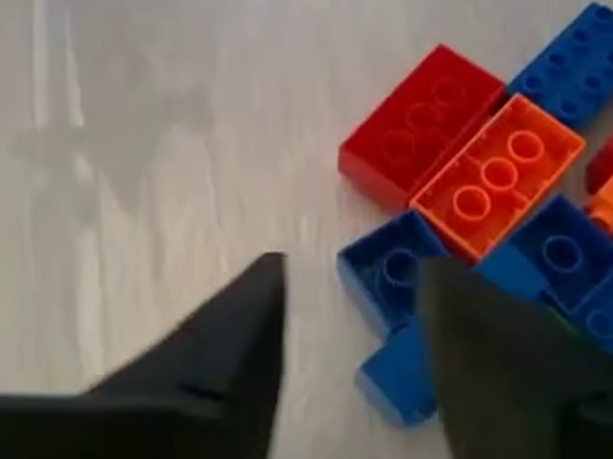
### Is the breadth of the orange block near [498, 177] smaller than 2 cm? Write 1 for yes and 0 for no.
0

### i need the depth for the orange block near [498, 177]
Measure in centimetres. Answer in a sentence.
The orange block near [498, 177] lies at roughly 21.5 cm from the camera.

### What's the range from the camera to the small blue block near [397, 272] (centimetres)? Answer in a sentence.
Relative to the camera, the small blue block near [397, 272] sits at a depth of 20.1 cm.

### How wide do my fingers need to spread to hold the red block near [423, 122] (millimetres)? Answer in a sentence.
The real width of the red block near [423, 122] is roughly 31 mm.

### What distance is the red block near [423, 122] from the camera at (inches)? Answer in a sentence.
In camera coordinates, the red block near [423, 122] has a depth of 9.0 in.

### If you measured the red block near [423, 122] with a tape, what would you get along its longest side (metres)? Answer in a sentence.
From one end to the other, the red block near [423, 122] is roughly 0.068 m.

